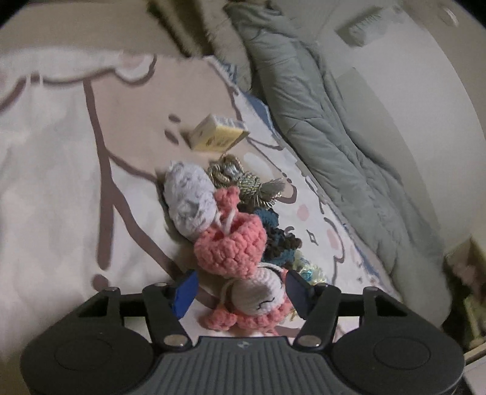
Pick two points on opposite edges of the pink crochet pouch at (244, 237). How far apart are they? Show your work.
Real span ~ 4.5 cm
Edges: (211, 225), (265, 246)
Span in pixels = sqrt((265 - 211)**2 + (246 - 225)**2) = 58 px
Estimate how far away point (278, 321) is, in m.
0.174
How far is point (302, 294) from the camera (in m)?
0.109
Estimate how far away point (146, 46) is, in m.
0.331
